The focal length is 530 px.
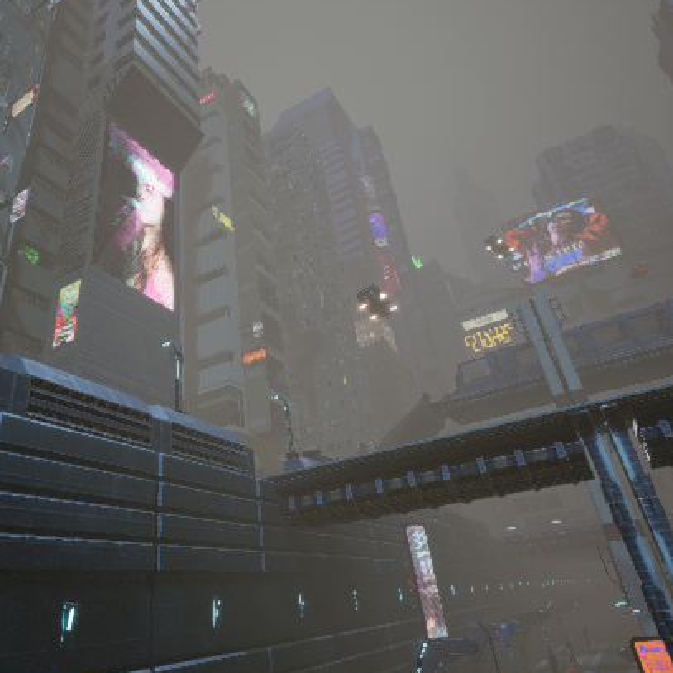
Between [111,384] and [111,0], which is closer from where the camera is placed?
[111,384]

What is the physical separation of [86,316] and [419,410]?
29.8 meters

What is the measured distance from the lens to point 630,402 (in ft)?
66.1

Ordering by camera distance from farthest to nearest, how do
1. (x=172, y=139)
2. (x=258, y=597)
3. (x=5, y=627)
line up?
1. (x=172, y=139)
2. (x=258, y=597)
3. (x=5, y=627)

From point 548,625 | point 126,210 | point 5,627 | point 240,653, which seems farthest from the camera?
point 548,625

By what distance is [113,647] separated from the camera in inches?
555

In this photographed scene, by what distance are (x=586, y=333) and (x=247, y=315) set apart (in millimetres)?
37252

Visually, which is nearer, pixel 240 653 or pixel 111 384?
pixel 240 653

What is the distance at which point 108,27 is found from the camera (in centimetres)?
4331

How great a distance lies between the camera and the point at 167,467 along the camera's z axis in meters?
17.7

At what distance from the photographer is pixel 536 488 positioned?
21.3 meters

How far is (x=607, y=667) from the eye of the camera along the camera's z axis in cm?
5637

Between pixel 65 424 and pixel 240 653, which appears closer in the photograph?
pixel 65 424

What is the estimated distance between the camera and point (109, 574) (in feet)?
47.9

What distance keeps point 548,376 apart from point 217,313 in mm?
37609

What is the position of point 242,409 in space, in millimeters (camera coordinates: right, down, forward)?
(-11230, 8151, 60586)

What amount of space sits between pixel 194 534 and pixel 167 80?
1571 inches

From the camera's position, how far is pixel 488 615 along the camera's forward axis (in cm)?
5000

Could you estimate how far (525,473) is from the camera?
66.6ft

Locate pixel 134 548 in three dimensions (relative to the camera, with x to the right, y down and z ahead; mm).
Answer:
(-6033, 6180, 15424)

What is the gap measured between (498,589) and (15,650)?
54468mm

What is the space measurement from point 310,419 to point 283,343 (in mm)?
16687

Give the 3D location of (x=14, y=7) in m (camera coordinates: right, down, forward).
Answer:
(-23.79, -24.27, 34.24)
